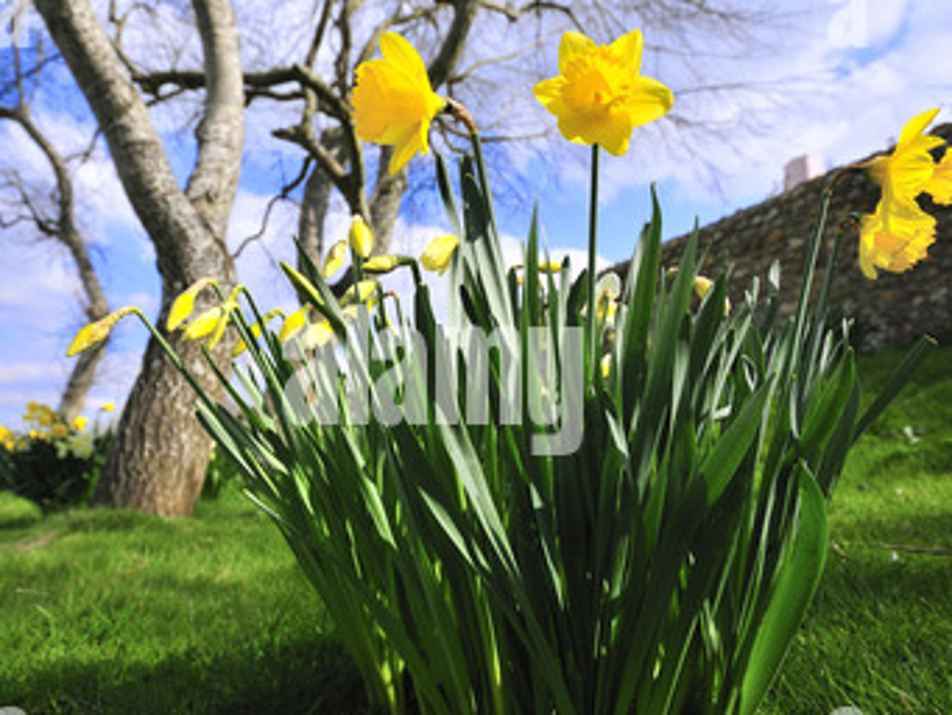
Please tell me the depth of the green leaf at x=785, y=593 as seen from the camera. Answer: 46.7 centimetres
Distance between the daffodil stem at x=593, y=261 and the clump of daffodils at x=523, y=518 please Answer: 14.4 centimetres
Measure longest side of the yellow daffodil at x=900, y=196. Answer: 10.1 centimetres
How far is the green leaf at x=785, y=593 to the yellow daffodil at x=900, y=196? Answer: 23.1 centimetres
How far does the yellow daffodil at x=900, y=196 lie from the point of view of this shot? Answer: 48.2 centimetres
